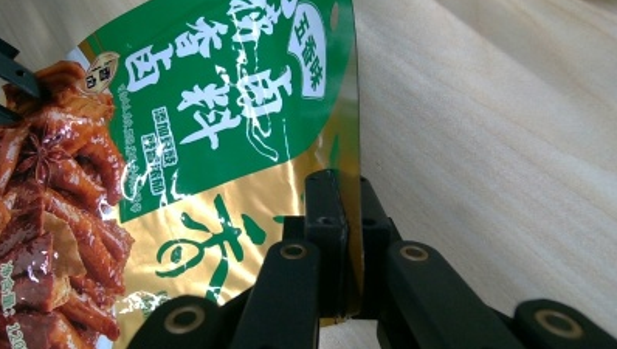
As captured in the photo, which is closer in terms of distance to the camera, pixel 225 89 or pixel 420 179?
pixel 420 179

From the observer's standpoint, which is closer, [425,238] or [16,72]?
[425,238]

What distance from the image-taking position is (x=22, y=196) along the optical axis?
5.91 inches

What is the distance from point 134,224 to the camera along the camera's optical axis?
133 millimetres

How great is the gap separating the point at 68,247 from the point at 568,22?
0.206m

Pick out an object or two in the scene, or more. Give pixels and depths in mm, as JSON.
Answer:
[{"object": "packet", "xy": [205, 118], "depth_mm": 136}]

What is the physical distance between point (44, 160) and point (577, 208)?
21.0 centimetres

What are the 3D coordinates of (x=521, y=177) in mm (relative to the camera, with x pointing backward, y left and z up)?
(-109, -68, -1)

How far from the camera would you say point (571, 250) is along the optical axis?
0.101m

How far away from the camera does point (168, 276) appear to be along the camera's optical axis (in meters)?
0.127

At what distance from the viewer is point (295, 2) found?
13.8cm

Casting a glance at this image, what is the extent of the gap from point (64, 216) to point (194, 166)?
0.064 meters

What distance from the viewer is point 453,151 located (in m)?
0.116

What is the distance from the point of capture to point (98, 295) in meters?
0.132

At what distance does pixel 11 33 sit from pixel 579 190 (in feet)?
0.967

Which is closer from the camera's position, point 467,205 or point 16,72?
point 467,205

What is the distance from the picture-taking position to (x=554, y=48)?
0.374 ft

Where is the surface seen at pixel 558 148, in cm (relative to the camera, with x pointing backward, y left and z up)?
(-10.8, -7.9, 0.8)
